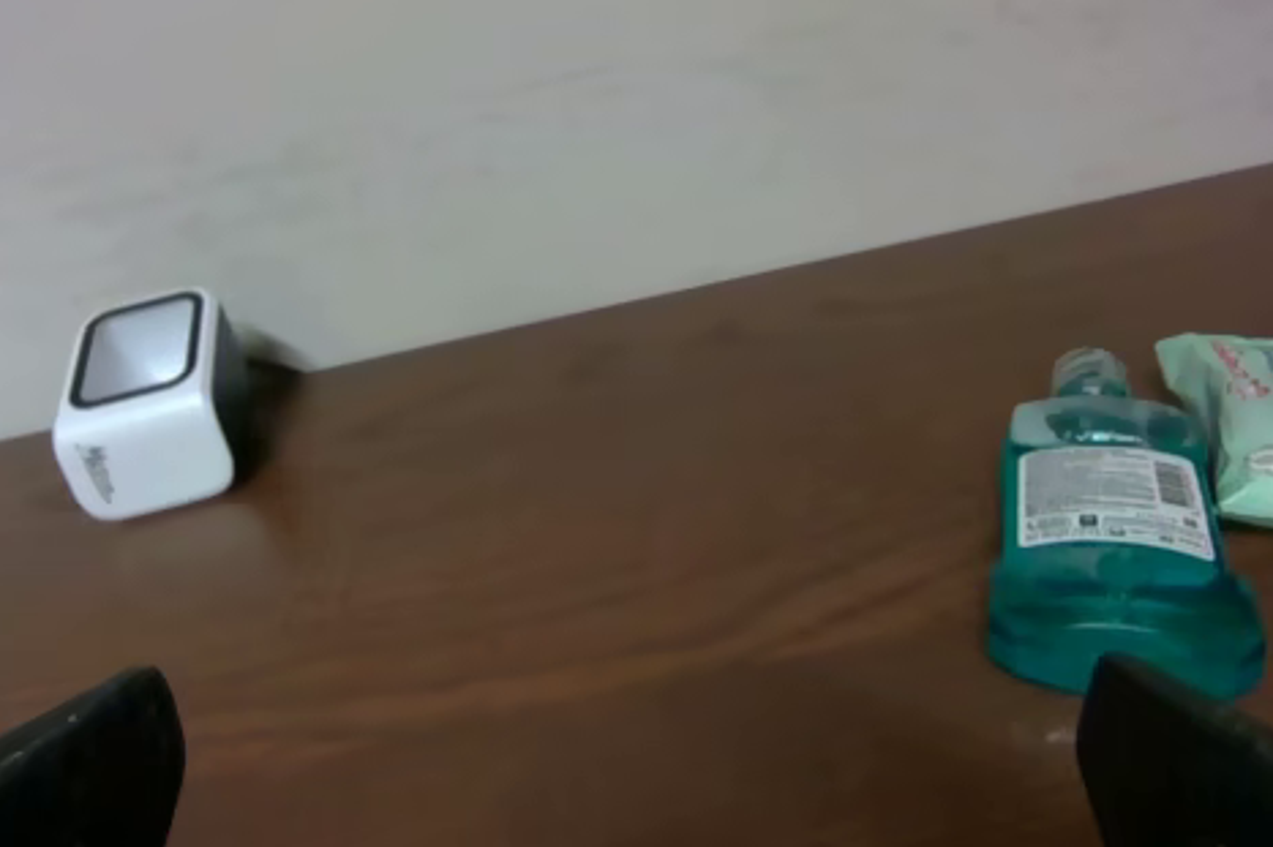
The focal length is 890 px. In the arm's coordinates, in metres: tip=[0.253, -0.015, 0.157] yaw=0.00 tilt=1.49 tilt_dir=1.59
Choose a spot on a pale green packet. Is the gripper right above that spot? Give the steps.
Pale green packet: at (1266, 428)
Spot straight below the gripper: below the image
Offset right in the image ≈ 0.220 m
Offset up in the image ≈ 0.226 m
Image right, in the arm's axes = (cos(yaw), sin(yaw)) = (cos(0.00), sin(0.00)) = (1.000, 0.000)
Image up, in the arm's axes = (-sin(yaw), cos(yaw)) = (0.000, 1.000)
Move = offset right · image right + offset up · image up = 0.220 · (1.000, 0.000) + 0.226 · (0.000, 1.000) = (0.220, 0.226) m
Target = tip + move = (0.253, -0.015) + (0.220, 0.226) = (0.473, 0.211) m
Length of the move = √(0.220² + 0.226²) = 0.315 m
Lined up (within 0.02 m)? 0.315 ≥ 0.02, so no
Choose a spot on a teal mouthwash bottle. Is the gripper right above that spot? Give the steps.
Teal mouthwash bottle: at (1127, 543)
Spot straight below the gripper: below the image
Offset right in the image ≈ 0.141 m
Offset up in the image ≈ 0.169 m
Image right, in the arm's axes = (cos(yaw), sin(yaw)) = (cos(0.00), sin(0.00)) = (1.000, 0.000)
Image up, in the arm's axes = (-sin(yaw), cos(yaw)) = (0.000, 1.000)
Move = offset right · image right + offset up · image up = 0.141 · (1.000, 0.000) + 0.169 · (0.000, 1.000) = (0.141, 0.169) m
Target = tip + move = (0.253, -0.015) + (0.141, 0.169) = (0.394, 0.154) m
Length of the move = √(0.141² + 0.169²) = 0.220 m
Lined up (within 0.02 m)? 0.220 ≥ 0.02, so no
